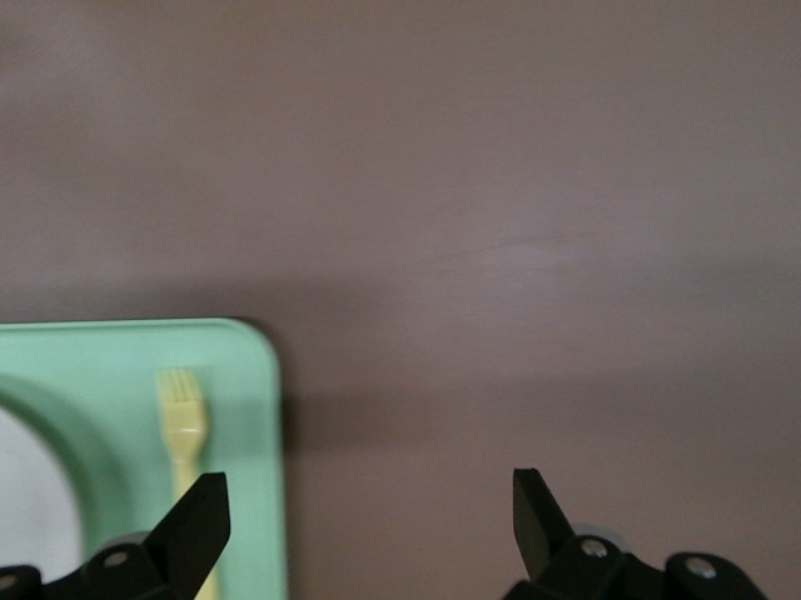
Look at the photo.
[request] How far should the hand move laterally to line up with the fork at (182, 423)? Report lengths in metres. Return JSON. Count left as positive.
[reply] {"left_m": 0.125}
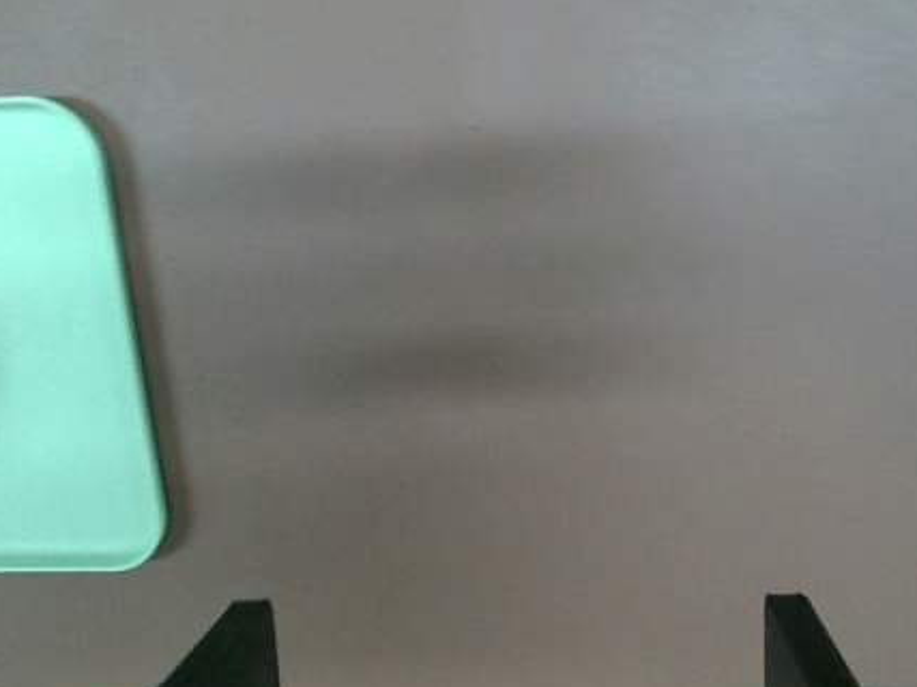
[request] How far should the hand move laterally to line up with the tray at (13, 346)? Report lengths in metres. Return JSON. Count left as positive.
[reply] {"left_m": 0.300}
